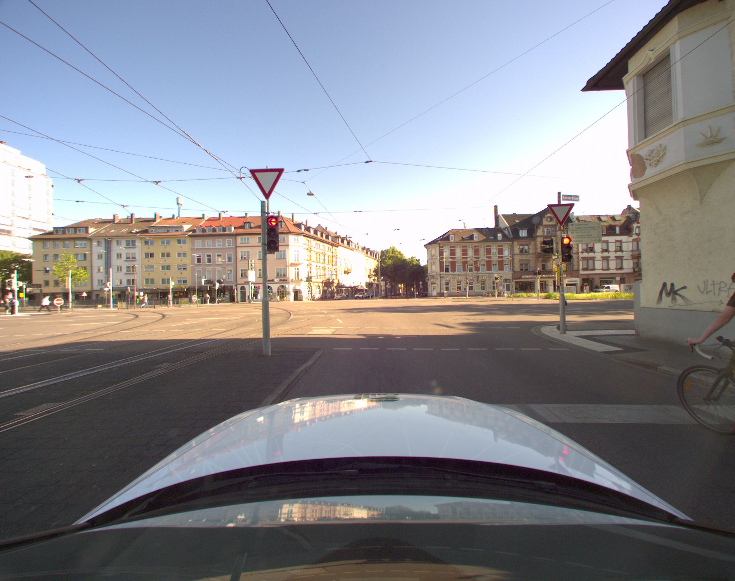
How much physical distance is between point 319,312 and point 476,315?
983 centimetres

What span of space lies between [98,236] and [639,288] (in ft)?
274

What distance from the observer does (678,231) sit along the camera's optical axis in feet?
21.7

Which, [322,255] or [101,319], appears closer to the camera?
[101,319]

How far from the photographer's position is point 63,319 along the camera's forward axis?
19022 millimetres

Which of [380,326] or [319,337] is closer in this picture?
[319,337]

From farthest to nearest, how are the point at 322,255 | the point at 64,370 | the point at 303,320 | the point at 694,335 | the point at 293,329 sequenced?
the point at 322,255 > the point at 303,320 > the point at 293,329 > the point at 64,370 > the point at 694,335

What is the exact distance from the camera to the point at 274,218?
637cm

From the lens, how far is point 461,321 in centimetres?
1275

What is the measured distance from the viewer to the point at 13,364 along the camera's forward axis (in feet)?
19.0

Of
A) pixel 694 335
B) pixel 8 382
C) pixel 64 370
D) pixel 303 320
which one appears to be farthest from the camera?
pixel 303 320

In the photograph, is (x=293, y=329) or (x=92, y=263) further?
(x=92, y=263)

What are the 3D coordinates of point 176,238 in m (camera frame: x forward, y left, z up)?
(58.45, 41.61, 10.58)

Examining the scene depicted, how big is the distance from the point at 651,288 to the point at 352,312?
556 inches

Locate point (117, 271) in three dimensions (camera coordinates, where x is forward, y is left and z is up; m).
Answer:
(58.64, 54.39, 3.55)

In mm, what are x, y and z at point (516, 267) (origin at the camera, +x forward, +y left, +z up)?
(57226, -29975, 4446)

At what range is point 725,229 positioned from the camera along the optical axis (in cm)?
571

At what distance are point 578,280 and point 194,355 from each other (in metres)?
69.0

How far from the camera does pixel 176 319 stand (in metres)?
16.2

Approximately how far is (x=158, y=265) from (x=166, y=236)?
649 centimetres

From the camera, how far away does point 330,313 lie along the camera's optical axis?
57.1ft

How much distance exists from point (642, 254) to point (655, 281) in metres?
0.82

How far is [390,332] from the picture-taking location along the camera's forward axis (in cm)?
966
